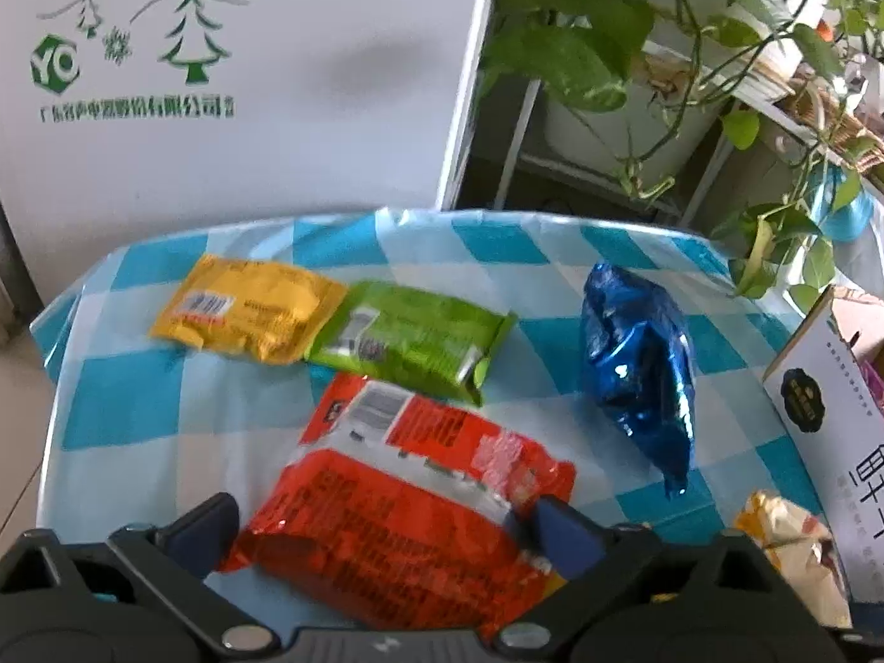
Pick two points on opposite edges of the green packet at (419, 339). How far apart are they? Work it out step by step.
Physical size ≈ 7.3 cm
Opposite edges: (332, 316), (491, 359)
Apparent size = √((491 − 332)² + (359 − 316)²) = 165 px
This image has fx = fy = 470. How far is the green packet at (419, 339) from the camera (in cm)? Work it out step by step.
Depth = focal length × physical size / apparent size = 470 × 7.3 / 165 = 20.8 cm
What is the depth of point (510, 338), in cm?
23.4
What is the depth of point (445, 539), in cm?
12.2
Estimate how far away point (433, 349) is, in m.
0.20
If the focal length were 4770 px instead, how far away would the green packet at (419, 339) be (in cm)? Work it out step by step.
Depth = focal length × physical size / apparent size = 4770 × 7.3 / 165 = 211.0 cm
